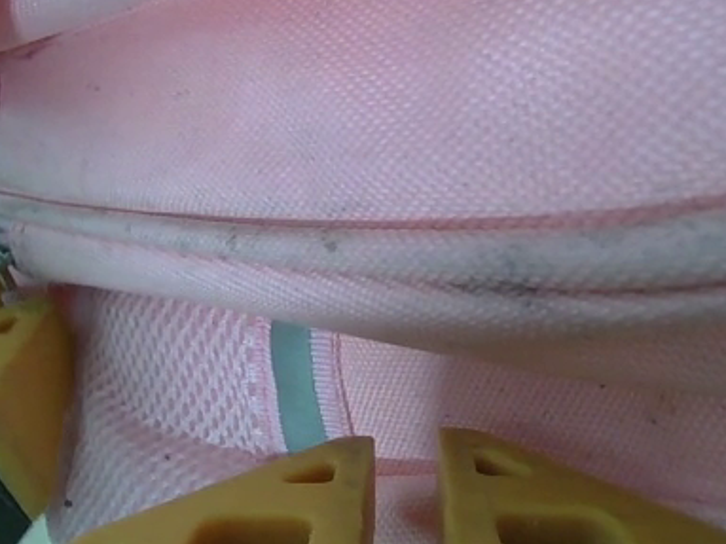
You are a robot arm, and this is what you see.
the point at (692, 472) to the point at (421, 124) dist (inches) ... 1.9
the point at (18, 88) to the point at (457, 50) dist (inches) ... 3.6
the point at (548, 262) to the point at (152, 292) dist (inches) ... 2.7
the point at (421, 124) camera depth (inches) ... 3.0
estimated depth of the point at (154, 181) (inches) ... 4.3
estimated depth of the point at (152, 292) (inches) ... 4.5
